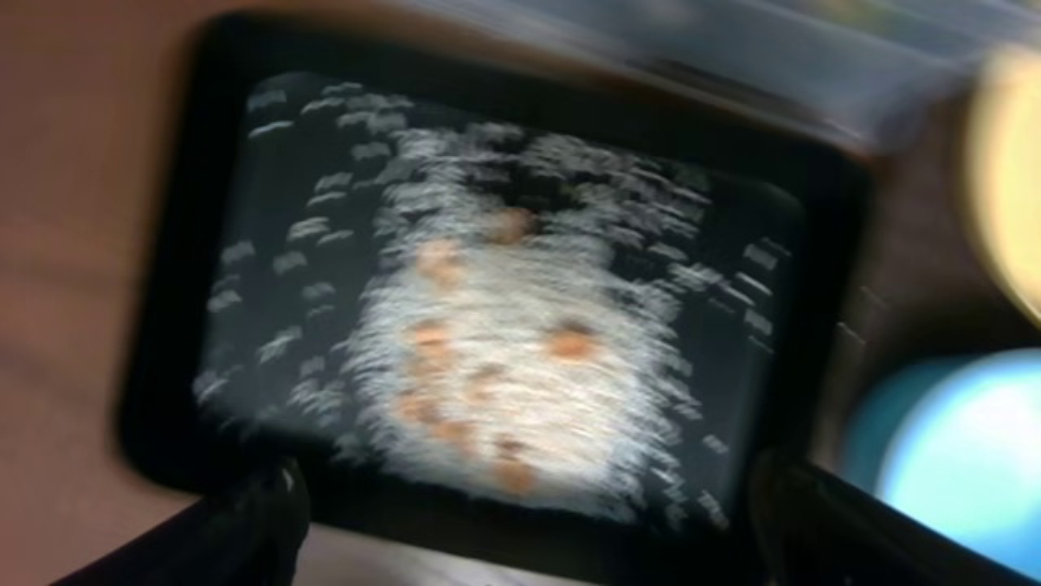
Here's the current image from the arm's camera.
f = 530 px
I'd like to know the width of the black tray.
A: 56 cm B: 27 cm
B

